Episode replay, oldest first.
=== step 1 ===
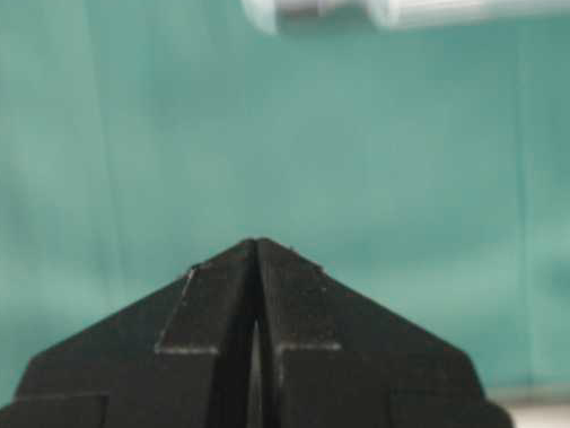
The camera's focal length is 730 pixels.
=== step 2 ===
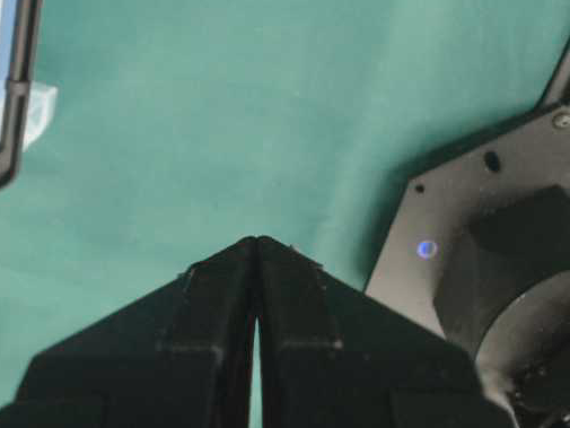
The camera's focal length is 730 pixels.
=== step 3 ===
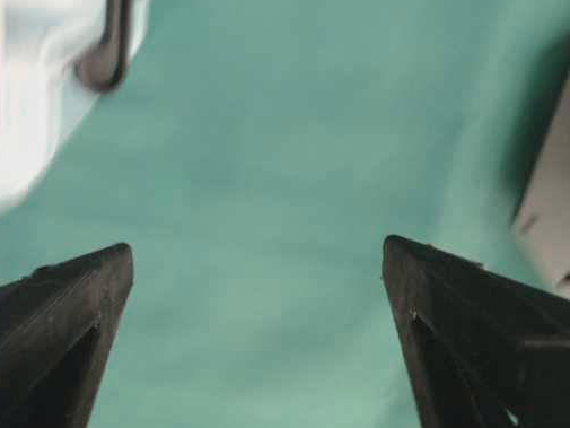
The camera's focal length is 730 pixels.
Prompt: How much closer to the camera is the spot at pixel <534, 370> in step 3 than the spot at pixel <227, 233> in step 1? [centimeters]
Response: 34.6cm

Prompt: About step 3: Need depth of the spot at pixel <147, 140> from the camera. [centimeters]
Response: 38.0cm

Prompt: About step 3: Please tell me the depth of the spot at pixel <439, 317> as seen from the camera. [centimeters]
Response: 12.6cm

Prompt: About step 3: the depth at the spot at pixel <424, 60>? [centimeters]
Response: 35.9cm

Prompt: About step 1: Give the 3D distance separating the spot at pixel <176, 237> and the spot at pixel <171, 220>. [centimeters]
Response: 1.1cm

